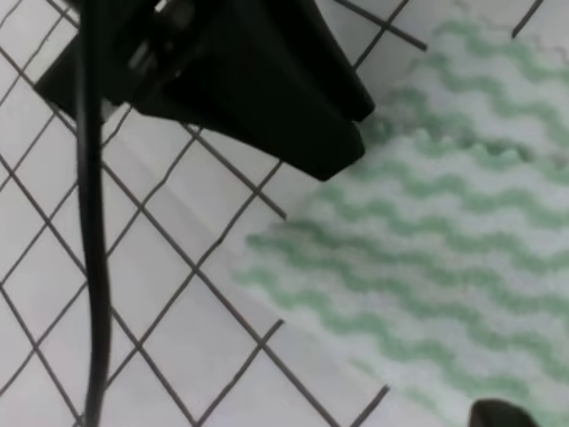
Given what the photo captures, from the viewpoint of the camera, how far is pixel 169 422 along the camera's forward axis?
0.949 feet

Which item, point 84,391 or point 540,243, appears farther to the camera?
point 84,391

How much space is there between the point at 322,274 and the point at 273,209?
1.50 inches

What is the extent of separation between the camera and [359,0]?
1.026 feet

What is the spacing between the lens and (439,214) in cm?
25.7

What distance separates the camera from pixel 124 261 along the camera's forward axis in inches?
13.07

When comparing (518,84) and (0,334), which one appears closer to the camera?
(518,84)

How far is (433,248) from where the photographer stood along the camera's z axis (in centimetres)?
25.4

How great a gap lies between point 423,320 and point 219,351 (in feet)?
0.263

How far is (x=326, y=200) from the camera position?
284mm

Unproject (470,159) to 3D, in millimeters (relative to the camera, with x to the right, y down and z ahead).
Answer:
(60, -17, 258)

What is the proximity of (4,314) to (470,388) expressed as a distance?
0.737ft

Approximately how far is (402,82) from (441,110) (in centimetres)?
2.1

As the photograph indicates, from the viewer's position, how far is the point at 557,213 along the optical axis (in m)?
0.237

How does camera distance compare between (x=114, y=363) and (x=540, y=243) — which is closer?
(x=540, y=243)

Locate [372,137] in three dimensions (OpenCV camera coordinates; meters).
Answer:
(0.031, -0.027, 0.283)

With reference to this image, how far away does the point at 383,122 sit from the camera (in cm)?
28.3

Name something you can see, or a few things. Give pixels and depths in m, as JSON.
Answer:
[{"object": "towel", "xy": [512, 242], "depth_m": 0.242}]
